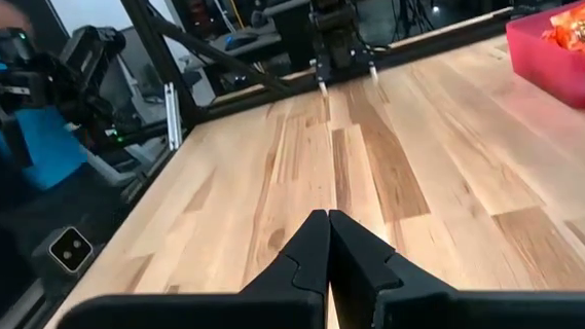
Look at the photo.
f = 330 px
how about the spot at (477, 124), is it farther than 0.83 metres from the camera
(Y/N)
N

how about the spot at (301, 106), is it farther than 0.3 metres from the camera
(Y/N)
Y

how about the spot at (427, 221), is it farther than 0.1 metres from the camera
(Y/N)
Y

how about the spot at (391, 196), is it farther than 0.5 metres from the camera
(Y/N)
N

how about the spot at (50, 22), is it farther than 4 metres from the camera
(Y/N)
N

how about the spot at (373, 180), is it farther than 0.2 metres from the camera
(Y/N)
Y

